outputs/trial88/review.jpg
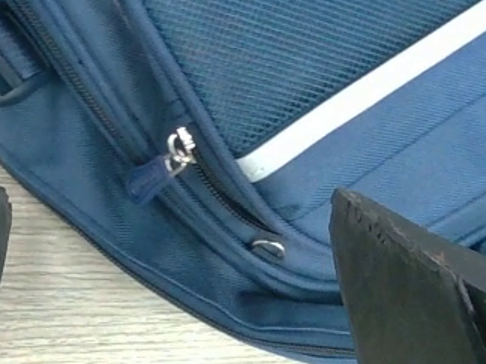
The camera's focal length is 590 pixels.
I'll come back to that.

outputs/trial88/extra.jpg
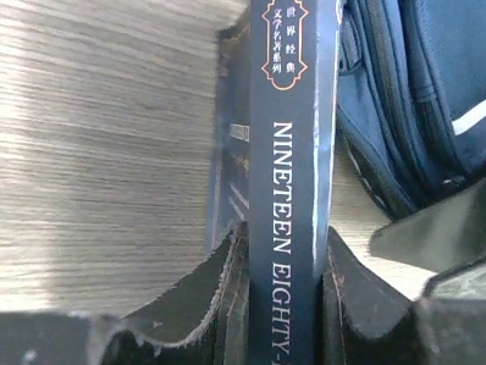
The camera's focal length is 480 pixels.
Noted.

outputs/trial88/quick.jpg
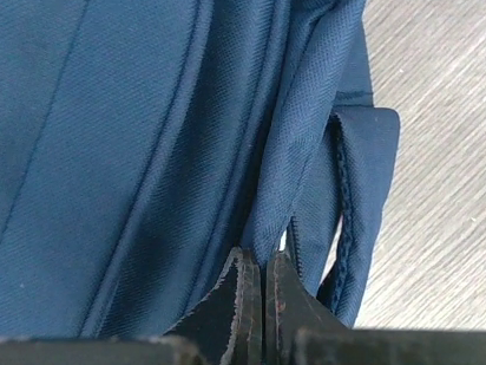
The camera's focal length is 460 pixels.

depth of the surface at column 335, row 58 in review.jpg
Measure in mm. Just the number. 188
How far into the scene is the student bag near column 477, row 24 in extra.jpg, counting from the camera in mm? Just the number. 275
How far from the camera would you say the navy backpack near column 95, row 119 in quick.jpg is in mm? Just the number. 141
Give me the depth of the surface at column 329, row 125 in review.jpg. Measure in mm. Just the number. 189
